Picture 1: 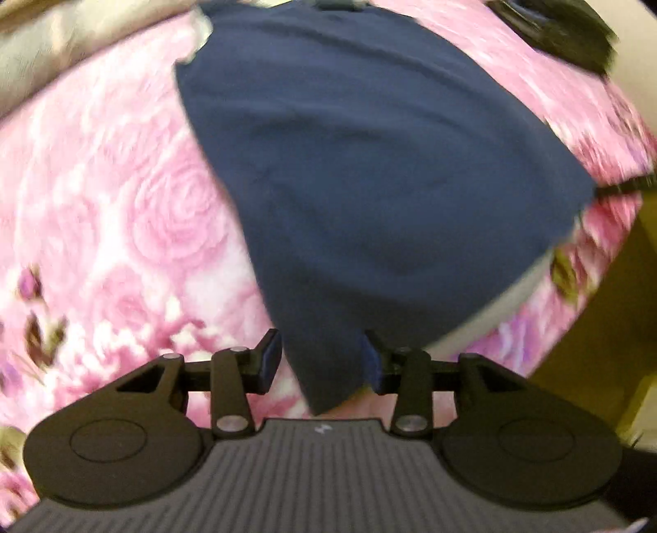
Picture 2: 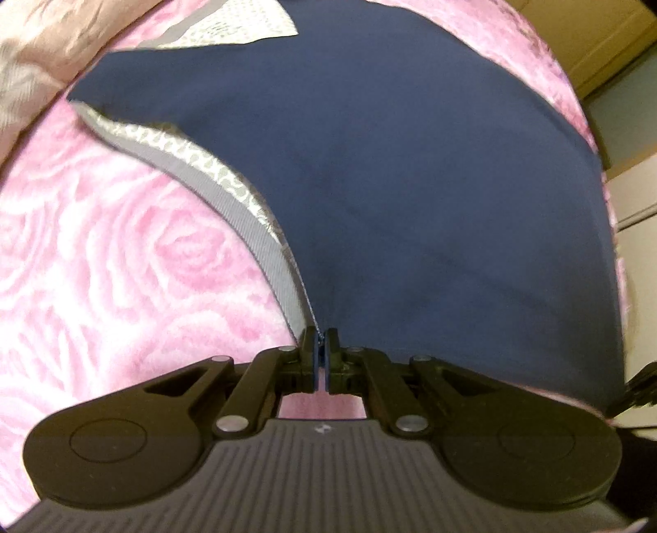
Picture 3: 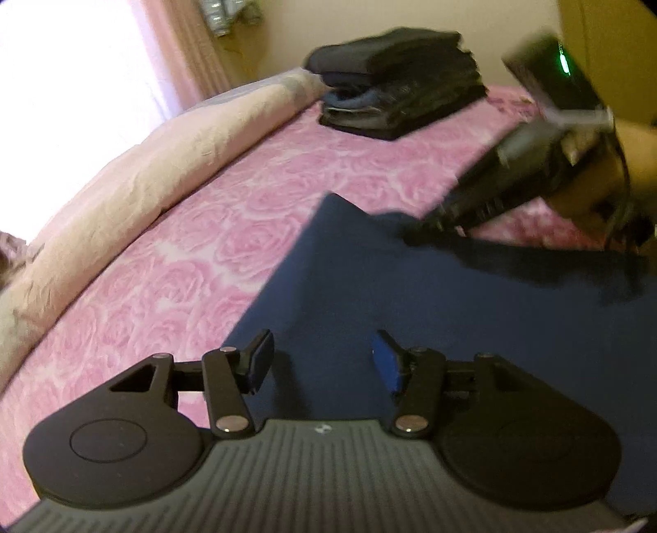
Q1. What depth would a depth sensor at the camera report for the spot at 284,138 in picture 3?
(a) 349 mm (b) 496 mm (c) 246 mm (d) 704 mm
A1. d

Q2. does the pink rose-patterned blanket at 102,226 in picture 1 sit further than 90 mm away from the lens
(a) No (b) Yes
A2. b

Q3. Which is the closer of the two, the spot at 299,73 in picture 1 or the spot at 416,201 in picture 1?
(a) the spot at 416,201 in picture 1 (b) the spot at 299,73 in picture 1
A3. a

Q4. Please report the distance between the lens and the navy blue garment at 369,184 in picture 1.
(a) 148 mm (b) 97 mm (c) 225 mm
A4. c

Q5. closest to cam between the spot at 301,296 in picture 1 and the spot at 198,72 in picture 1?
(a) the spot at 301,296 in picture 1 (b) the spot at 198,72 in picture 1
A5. a

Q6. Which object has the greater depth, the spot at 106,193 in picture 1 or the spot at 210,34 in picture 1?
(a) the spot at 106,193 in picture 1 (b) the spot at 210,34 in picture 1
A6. b

